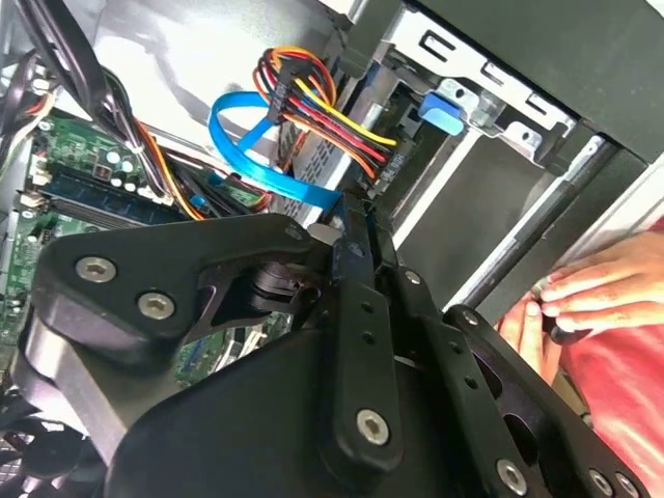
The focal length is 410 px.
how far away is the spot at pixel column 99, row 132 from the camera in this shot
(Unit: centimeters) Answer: 27.5 cm
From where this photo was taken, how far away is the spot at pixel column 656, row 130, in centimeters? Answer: 15.3 cm
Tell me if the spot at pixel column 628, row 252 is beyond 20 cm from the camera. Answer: yes
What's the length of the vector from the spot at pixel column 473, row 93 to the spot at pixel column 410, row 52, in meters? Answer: 0.034 m
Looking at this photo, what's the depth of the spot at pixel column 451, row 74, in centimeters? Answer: 13.5 cm
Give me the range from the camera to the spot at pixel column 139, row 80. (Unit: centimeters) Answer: 27.5 cm
